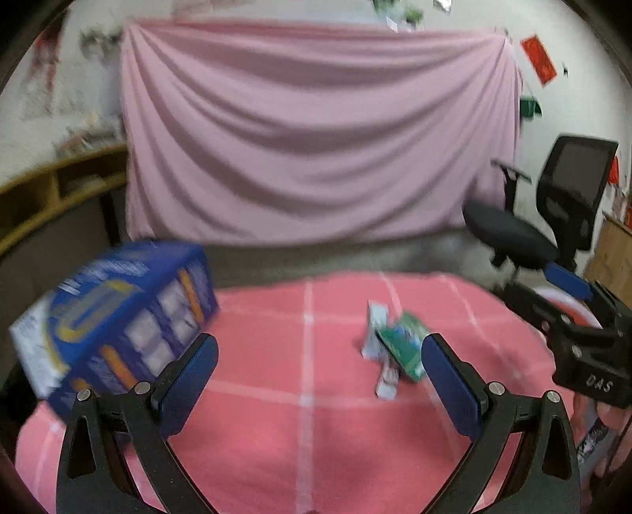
- farther from lens, the pink checked tablecloth @ (308, 435) or the blue carton @ (115, 316): The pink checked tablecloth.
- the blue carton @ (115, 316)–the pink checked tablecloth @ (308, 435) distance: 5 inches.
- the spot at pixel (503, 243) depth from viewpoint: 21 inches.
